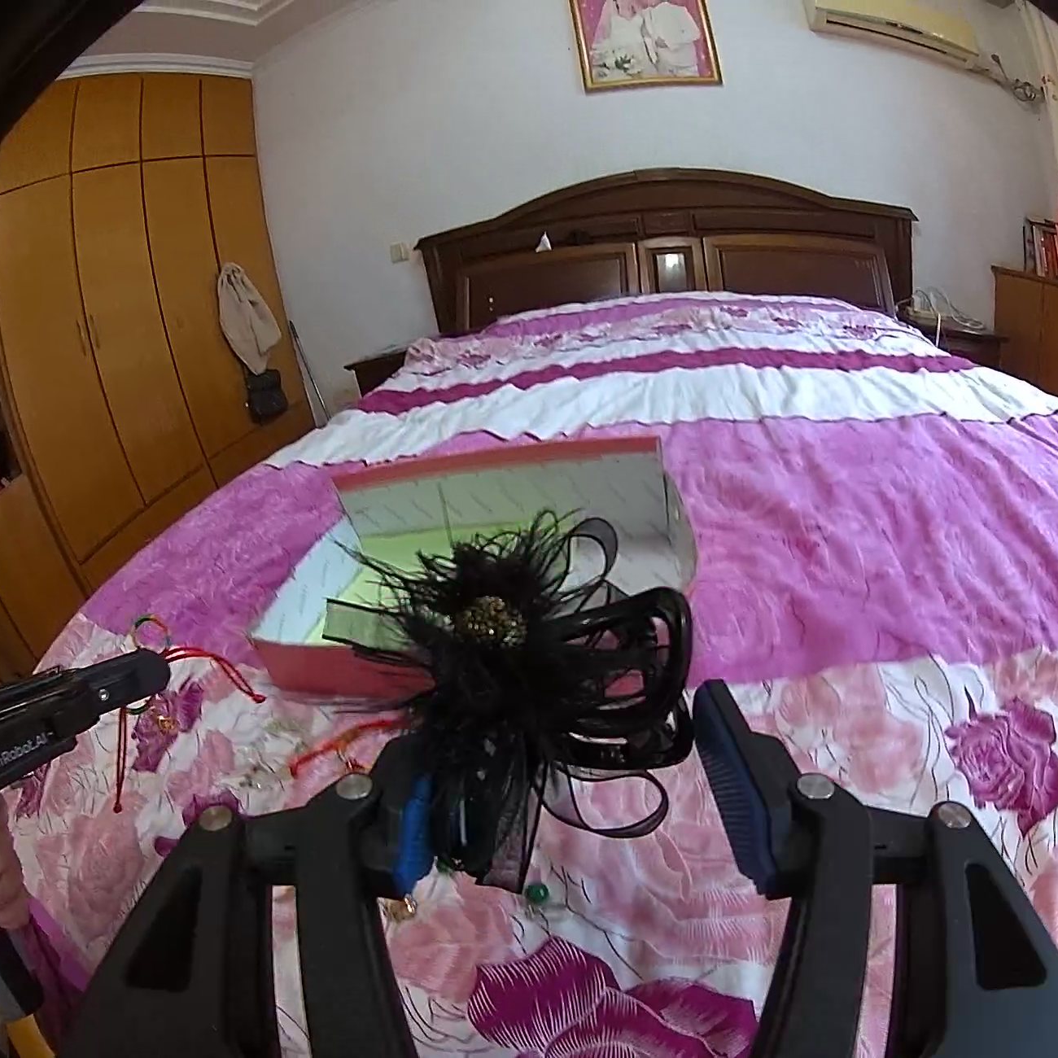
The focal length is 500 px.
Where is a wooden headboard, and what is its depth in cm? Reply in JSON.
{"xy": [645, 229], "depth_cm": 159.8}
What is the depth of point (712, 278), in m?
1.589
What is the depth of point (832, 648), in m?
0.245
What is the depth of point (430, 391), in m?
1.028
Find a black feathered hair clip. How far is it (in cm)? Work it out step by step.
Pixel: (555, 681)
Endpoints: (415, 732), (690, 621)
Span in the image = sqrt((690 - 415)**2 + (732 - 621)**2) = 297 px
Actual span ~ 6.0 cm
Depth = focal length * actual span / span in the image = 500 * 6.0 / 297 = 10.1 cm
